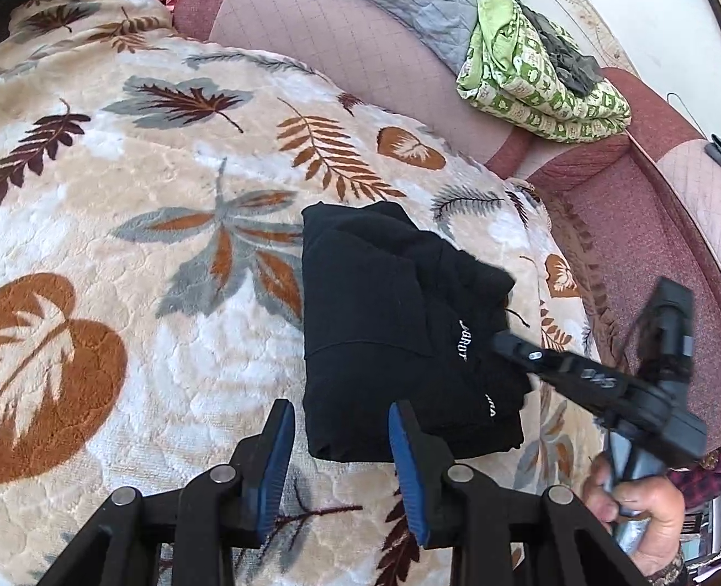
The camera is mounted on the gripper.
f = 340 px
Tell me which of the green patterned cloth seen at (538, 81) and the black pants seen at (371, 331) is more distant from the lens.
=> green patterned cloth
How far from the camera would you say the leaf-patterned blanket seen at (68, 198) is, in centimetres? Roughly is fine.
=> 16
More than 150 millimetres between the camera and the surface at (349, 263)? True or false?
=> True
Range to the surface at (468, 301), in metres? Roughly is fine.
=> 0.24
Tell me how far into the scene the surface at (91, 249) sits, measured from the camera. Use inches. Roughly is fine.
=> 6
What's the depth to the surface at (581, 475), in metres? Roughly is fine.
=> 0.31
